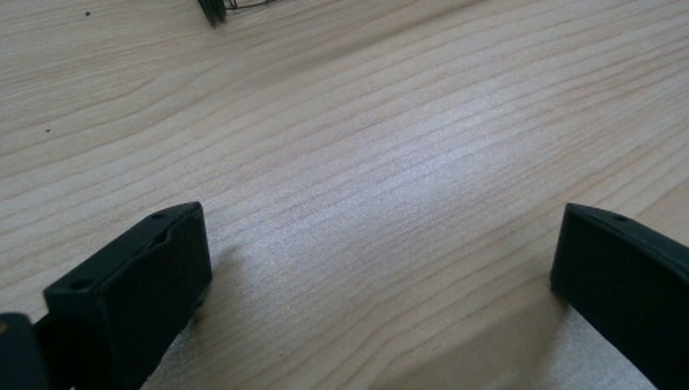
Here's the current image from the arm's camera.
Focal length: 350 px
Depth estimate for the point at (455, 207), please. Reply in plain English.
The point at (455, 207) sits 0.106 m from the camera.
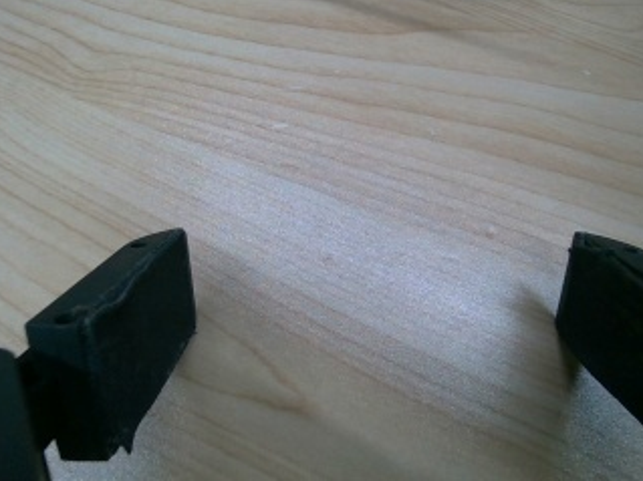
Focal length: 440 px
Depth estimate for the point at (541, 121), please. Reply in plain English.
The point at (541, 121) sits 0.125 m from the camera.
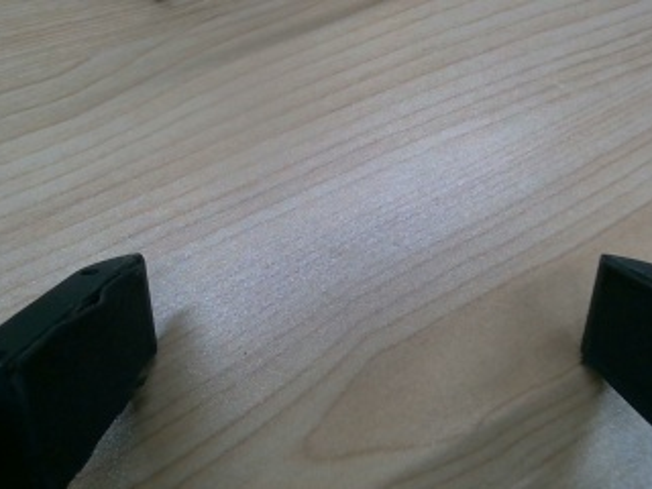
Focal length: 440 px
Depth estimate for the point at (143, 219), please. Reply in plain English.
The point at (143, 219) sits 0.111 m from the camera.
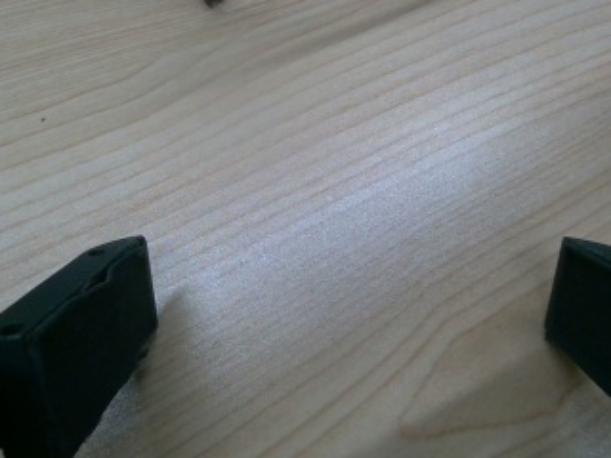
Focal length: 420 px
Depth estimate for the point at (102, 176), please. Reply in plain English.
The point at (102, 176) sits 0.116 m from the camera.
